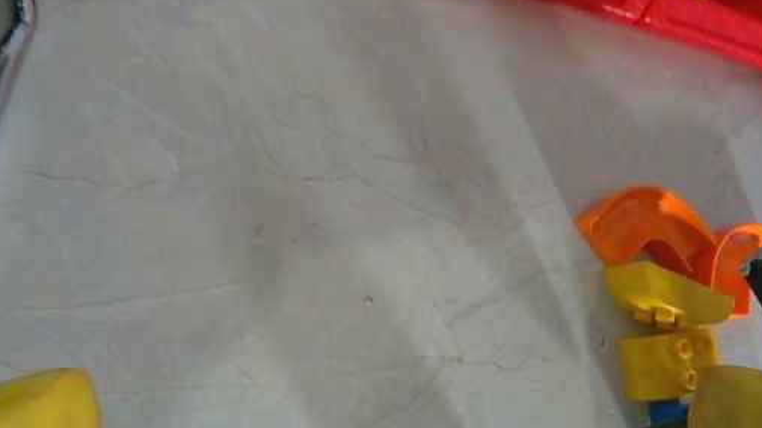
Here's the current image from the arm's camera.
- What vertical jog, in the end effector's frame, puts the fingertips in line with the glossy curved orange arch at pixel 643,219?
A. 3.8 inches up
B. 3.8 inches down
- B
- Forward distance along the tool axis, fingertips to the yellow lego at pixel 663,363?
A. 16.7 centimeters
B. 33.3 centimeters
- A
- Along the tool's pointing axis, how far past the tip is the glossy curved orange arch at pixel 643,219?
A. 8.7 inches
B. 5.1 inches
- A
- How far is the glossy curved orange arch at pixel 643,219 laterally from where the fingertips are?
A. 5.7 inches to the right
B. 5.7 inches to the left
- A
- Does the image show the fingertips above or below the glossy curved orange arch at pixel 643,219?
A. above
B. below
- B
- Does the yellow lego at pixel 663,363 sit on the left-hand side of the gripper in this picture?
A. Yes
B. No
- B
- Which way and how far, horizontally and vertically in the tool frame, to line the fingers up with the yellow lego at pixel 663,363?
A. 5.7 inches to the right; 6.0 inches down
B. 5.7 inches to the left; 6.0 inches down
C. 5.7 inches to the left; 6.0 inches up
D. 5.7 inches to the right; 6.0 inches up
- A
